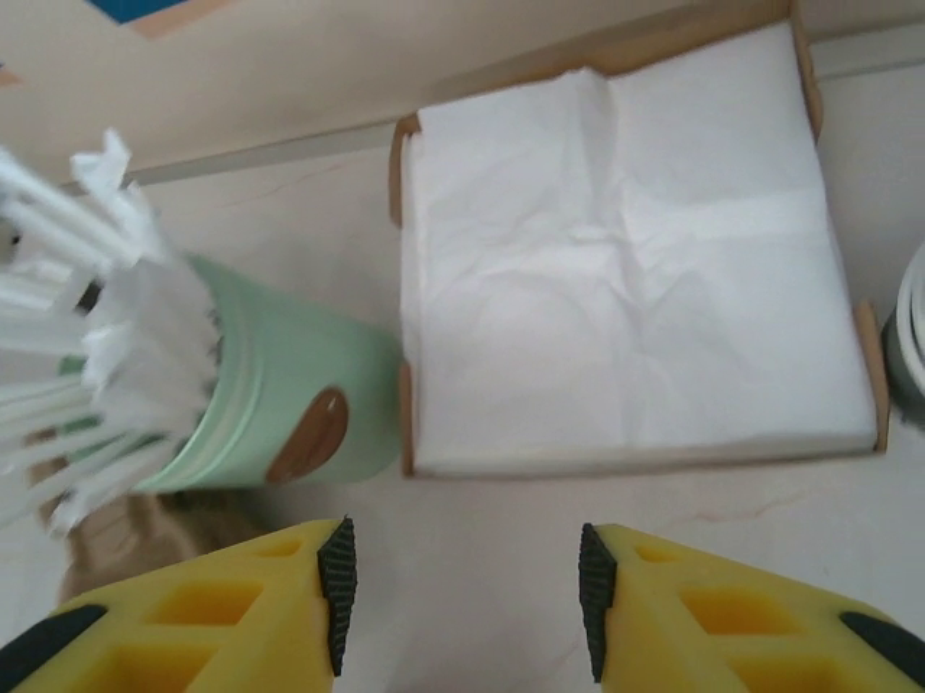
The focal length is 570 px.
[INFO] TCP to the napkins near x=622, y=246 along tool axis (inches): 7.9
